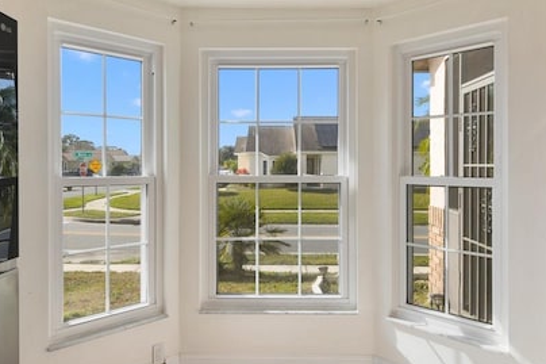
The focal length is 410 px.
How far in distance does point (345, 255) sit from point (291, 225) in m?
0.41

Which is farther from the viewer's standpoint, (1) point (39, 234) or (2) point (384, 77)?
(2) point (384, 77)

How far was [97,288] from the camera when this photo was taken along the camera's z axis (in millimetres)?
2426

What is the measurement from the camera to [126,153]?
8.26ft

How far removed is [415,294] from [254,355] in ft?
3.64

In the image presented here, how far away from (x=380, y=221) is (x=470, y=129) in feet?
2.54

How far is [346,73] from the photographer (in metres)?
2.68

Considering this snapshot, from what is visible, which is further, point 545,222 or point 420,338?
point 420,338

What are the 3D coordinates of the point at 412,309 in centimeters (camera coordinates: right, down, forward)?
(87, 79, 256)

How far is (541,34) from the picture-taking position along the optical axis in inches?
78.9

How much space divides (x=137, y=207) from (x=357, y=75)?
1.65 metres

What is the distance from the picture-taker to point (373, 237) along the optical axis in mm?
2653

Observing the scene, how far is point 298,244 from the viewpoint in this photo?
2.77 metres

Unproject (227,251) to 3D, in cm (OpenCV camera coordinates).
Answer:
(-31, 47, 277)

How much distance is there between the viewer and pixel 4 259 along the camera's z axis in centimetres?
143

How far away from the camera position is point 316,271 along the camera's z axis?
278 centimetres

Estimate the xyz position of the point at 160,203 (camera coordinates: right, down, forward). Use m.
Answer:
(-0.72, 0.14, 2.60)

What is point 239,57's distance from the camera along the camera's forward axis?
2.68m

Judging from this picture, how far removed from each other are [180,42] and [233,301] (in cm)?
174

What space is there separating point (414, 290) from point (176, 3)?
93.2 inches
